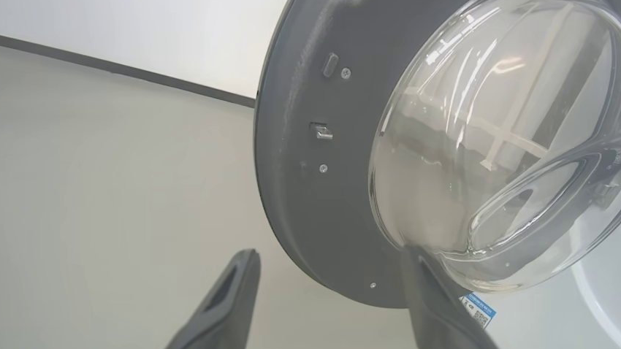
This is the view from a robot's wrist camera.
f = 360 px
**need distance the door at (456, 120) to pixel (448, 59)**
4.6 centimetres

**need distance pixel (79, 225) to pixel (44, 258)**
10.8 centimetres

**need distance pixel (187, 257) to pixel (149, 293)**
11.4 centimetres

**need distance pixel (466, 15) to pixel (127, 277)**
69.9 centimetres

